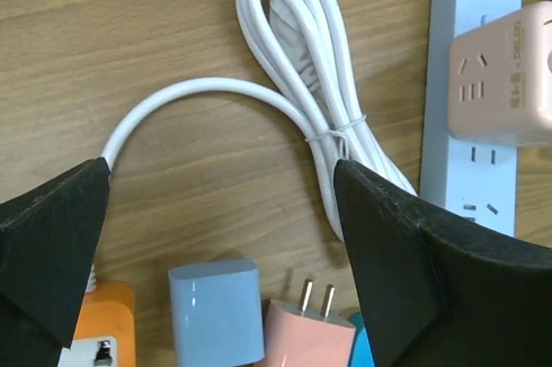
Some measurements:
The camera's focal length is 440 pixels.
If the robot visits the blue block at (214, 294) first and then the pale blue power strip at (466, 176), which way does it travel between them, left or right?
right
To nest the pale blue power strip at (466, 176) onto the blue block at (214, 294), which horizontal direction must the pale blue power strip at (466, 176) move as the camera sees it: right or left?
left
